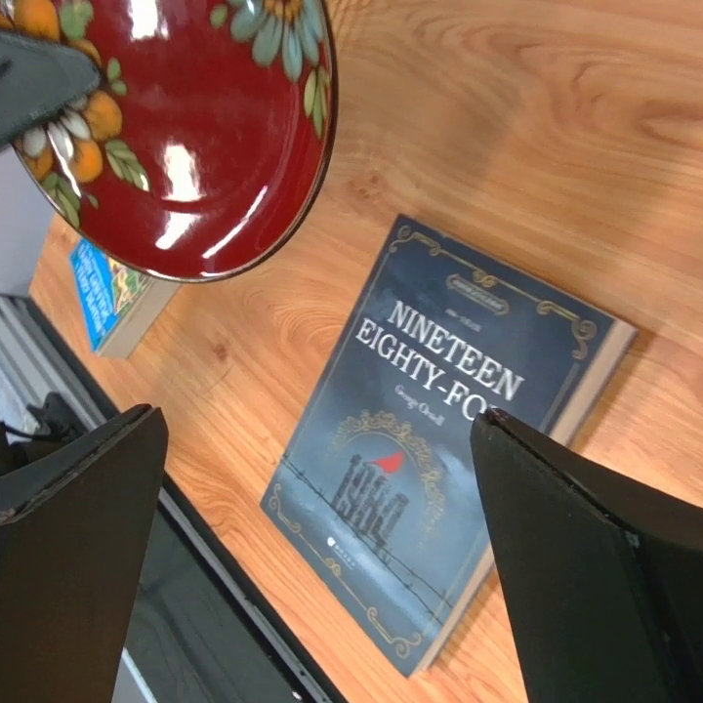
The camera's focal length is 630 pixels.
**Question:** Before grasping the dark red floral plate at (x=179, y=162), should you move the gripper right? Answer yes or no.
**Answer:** no

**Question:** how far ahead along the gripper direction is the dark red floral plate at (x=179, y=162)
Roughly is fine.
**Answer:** 14 cm

